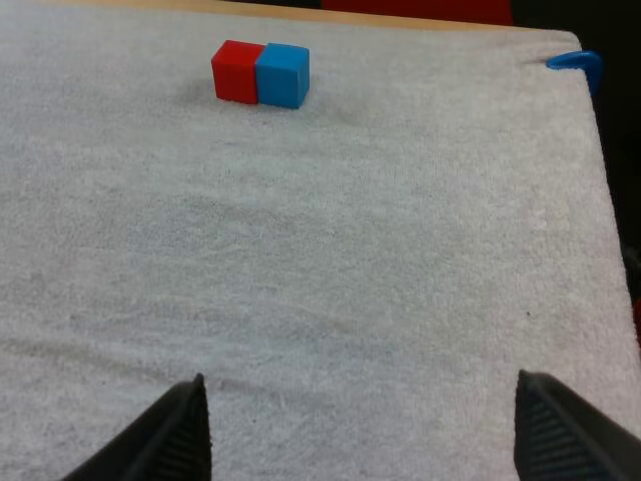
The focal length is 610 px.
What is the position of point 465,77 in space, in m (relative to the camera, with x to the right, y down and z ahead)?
(0.138, -0.173, 0.616)

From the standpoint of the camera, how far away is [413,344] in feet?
1.29

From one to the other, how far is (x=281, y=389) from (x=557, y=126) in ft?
1.19

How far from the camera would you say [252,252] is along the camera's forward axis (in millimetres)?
448

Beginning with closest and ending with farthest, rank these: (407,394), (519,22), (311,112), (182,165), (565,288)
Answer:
(407,394)
(565,288)
(182,165)
(311,112)
(519,22)

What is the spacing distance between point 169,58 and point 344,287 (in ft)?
1.15

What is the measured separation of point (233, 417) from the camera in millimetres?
359

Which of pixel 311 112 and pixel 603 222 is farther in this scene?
pixel 311 112

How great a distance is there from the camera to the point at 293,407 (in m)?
0.36

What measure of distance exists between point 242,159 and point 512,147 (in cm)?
23.5

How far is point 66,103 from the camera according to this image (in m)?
0.57

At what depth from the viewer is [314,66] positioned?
2.051 feet

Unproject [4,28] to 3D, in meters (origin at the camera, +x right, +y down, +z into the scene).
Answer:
(-0.355, -0.243, 0.673)

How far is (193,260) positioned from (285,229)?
0.07 meters

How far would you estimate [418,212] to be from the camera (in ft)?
1.57

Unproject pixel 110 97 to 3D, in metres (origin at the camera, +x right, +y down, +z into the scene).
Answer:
(-0.205, -0.144, 0.582)

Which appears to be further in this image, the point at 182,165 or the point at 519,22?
the point at 519,22

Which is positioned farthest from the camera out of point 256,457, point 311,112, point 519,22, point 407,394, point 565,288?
point 519,22

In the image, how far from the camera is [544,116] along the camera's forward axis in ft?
1.87

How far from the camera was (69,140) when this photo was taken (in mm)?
535

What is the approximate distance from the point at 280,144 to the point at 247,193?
69 mm

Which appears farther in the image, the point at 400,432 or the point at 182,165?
the point at 182,165

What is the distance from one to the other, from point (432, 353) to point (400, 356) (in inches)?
0.82
